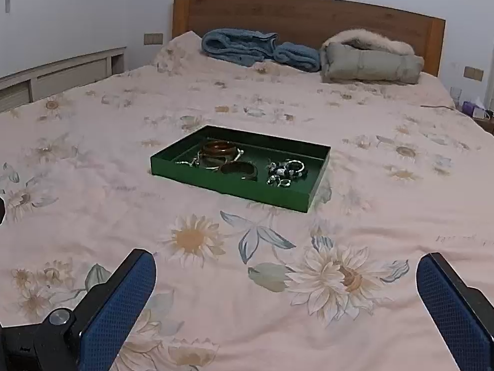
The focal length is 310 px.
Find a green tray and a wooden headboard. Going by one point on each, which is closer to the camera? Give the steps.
Green tray: at (261, 149), depth ~ 68.9 cm
Wooden headboard: at (305, 20), depth ~ 184.5 cm
Comparison: 68.9 < 184.5
Closer to the camera: green tray
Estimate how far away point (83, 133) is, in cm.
69.2
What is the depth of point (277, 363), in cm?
23.9
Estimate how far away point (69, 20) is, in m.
1.388
